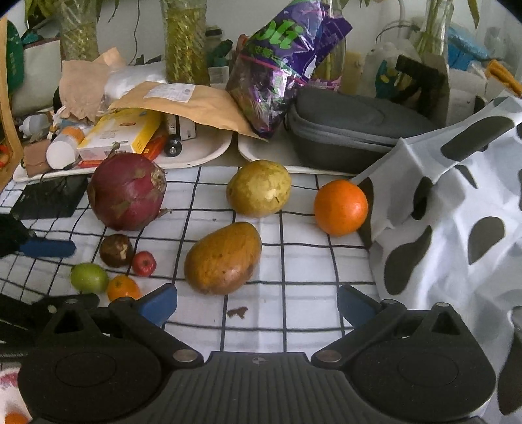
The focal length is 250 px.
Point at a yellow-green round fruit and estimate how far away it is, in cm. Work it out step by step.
Pixel: (258, 192)
Endpoints: (228, 184), (290, 193)
Span in the image = √((290 − 228)² + (193 − 184)²) = 63 px
True span ≈ 5.7 cm
Depth = focal length × true span / span in the image = 250 × 5.7 / 63 = 22.6 cm
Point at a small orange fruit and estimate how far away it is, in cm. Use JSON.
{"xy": [122, 286], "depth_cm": 16.1}
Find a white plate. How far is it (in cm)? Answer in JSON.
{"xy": [212, 142], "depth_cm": 31.3}
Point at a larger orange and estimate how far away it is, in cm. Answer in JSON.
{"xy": [341, 204], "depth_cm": 20.1}
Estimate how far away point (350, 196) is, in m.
0.200
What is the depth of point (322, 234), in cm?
22.9
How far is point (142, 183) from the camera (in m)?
0.191
